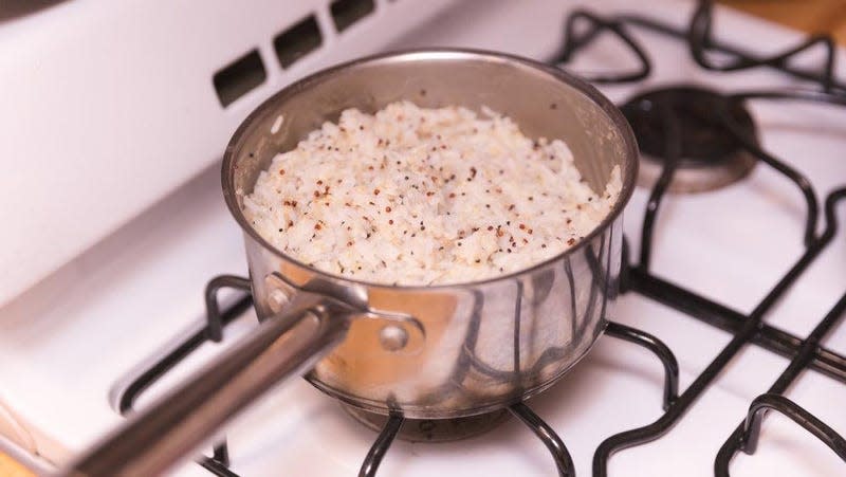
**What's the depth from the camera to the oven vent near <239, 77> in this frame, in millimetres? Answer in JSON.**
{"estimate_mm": 652}

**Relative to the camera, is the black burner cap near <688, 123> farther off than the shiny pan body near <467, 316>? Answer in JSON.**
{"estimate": true}

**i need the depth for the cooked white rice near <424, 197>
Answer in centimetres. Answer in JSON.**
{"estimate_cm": 60.5}

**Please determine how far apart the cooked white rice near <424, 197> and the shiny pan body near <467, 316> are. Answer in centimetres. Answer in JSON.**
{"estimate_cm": 9.6}

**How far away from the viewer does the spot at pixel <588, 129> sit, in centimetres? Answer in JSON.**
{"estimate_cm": 62.7}

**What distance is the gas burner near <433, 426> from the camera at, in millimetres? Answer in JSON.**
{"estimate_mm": 602}

